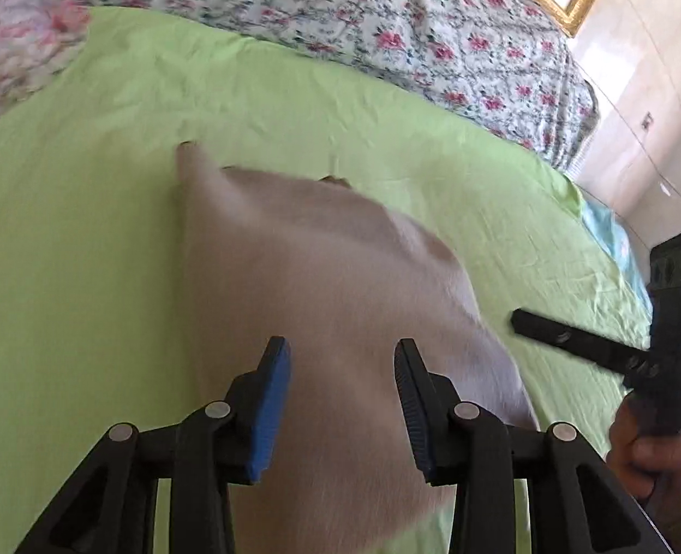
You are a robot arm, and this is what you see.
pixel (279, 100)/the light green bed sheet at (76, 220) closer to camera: The light green bed sheet at (76, 220).
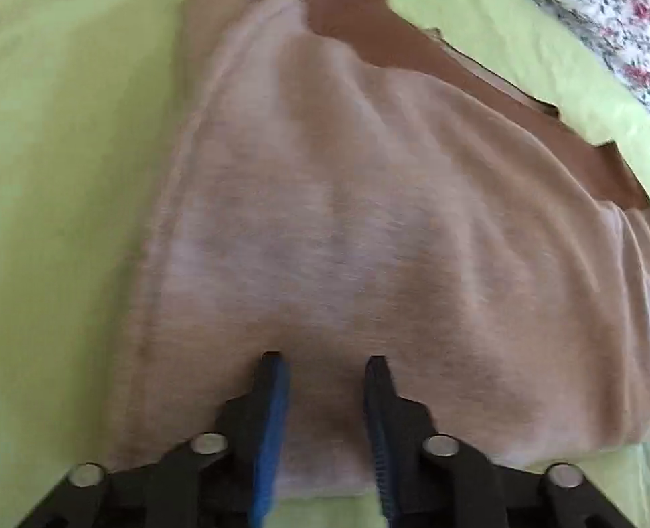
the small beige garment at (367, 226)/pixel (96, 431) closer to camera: Pixel (96, 431).
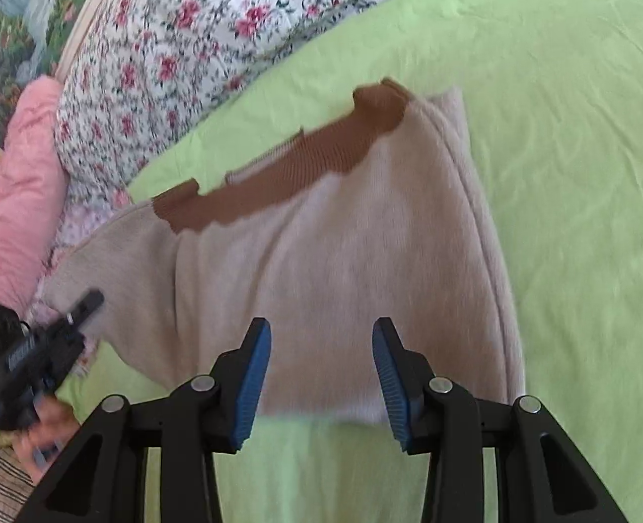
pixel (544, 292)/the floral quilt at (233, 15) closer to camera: Pixel (544, 292).
